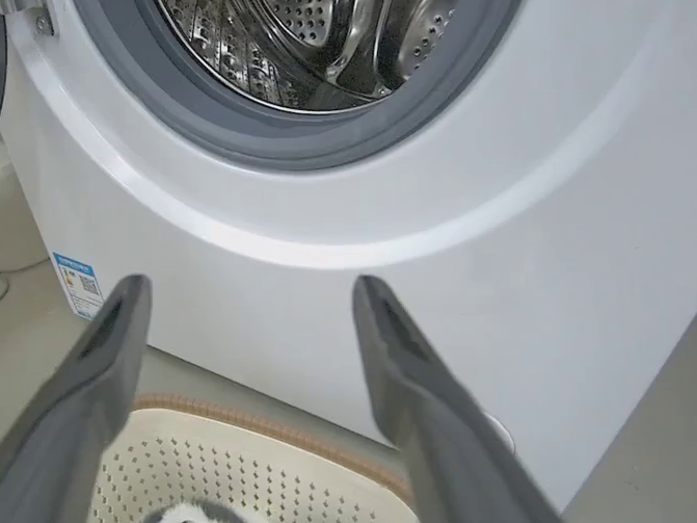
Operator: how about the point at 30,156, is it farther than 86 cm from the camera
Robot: No
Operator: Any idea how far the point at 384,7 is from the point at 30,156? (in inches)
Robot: 18.4 in
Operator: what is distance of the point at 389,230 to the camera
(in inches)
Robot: 15.7 in
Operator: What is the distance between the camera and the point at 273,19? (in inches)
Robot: 28.4 in
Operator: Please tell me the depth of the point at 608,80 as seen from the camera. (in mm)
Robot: 296 mm
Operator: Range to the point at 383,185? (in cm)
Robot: 38.1 cm
